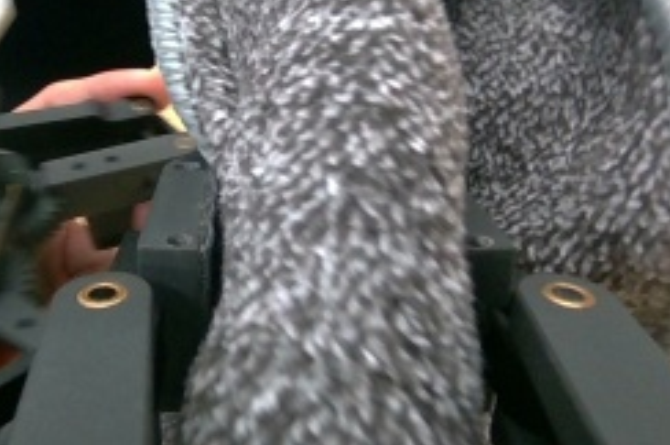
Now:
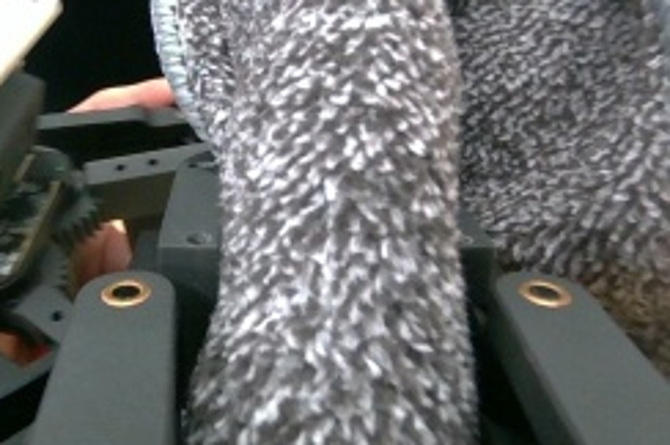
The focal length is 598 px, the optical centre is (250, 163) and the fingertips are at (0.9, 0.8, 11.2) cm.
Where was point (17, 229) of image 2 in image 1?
out of view
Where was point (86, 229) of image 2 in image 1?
[47, 230]
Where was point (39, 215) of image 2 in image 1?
out of view
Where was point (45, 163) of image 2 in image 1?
[0, 167]
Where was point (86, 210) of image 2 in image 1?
[46, 211]
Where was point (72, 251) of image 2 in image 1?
[34, 253]
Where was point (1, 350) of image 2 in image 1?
out of view
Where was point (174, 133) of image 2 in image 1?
[131, 127]
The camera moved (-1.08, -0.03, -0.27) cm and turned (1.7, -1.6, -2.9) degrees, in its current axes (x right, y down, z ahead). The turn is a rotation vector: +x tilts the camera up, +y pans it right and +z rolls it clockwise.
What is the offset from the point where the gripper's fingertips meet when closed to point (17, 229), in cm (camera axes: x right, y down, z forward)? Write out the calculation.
In image 1: out of view, so can't triangulate
Depth ≈ 15.8 cm
Right of the camera = (x - centre x) · depth / focal length = (17 - 250) · 15.8 / 598 = -6.2 cm
Down from the camera = (y - centre y) · depth / focal length = (229 - 163) · 15.8 / 598 = 1.7 cm
Offset = (right, down, depth) - fingertips = (-6.2, 1.7, 15.8) - (0.9, 0.8, 11.2) = (-7.1, 0.9, 4.6) cm
Between the fingers? no
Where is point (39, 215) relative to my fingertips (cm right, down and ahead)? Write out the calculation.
In image 1: out of view, so can't triangulate
Depth ≈ 16.2 cm
Right of the camera = (x - centre x) · depth / focal length = (39 - 250) · 16.2 / 598 = -5.7 cm
Down from the camera = (y - centre y) · depth / focal length = (215 - 163) · 16.2 / 598 = 1.4 cm
Offset = (right, down, depth) - fingertips = (-5.7, 1.4, 16.2) - (0.9, 0.8, 11.2) = (-6.6, 0.6, 5.0) cm
Between the fingers? no
